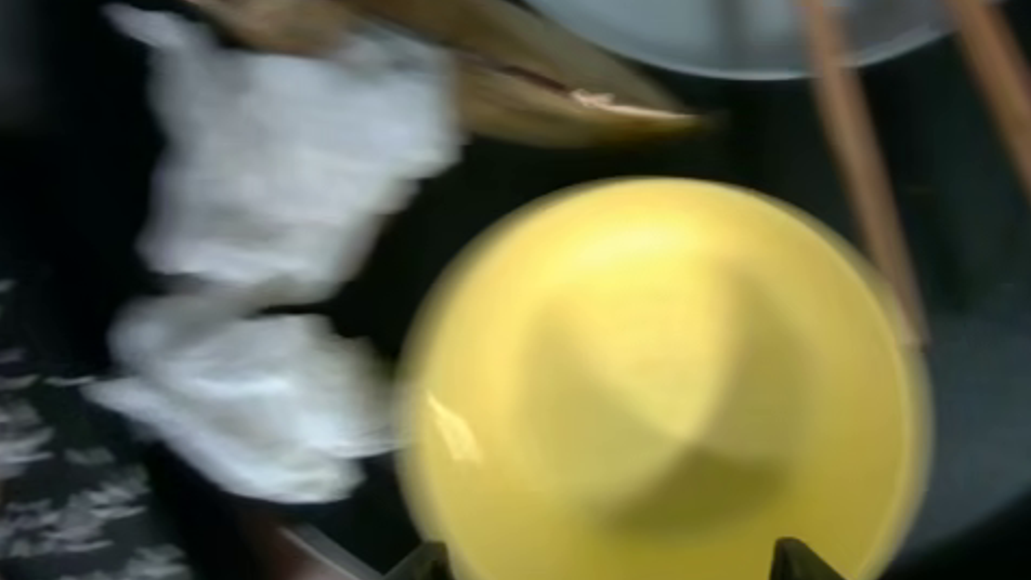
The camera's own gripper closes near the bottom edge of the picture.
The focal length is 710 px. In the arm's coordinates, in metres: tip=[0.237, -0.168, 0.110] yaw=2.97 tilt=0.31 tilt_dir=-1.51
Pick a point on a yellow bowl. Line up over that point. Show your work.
Yellow bowl: pixel (670, 390)
Spot straight below the gripper: (641, 383)
Gap right in the picture ≈ 0.008 m
Gap up in the picture ≈ -0.002 m
Picture right, in the arm's axes = (cos(yaw), sin(yaw)) = (cos(2.97), sin(2.97)) = (-0.985, 0.171)
Picture up, in the arm's axes = (-sin(yaw), cos(yaw)) = (-0.171, -0.985)
Move = gap right · picture right + gap up · picture up = 0.008 · (-0.985, 0.171) + (-0.002) · (-0.171, -0.985) = (-0.008, 0.003) m
Target = tip + move = (0.237, -0.168) + (-0.008, 0.003) = (0.229, -0.165) m
Length of the move = √((-0.008)² + 0.003²) = 0.009 m
Lined up before moving (within 0.02 m)? 0.009 < 0.02, so yes
